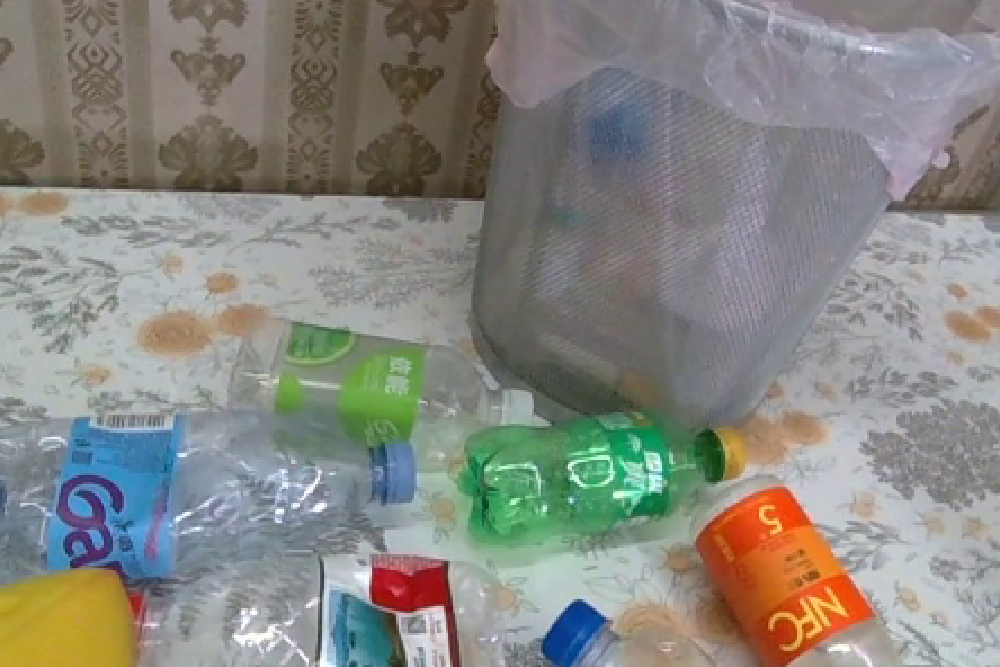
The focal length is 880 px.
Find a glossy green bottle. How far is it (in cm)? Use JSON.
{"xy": [591, 474], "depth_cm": 44.7}
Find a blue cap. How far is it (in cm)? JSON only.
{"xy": [579, 620], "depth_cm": 38.7}
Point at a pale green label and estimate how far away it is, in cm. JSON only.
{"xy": [365, 377], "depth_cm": 45.8}
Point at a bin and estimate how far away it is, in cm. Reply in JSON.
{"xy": [735, 66], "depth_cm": 36.0}
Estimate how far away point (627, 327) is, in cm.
47.8
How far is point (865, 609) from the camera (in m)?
0.411
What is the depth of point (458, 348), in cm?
57.4
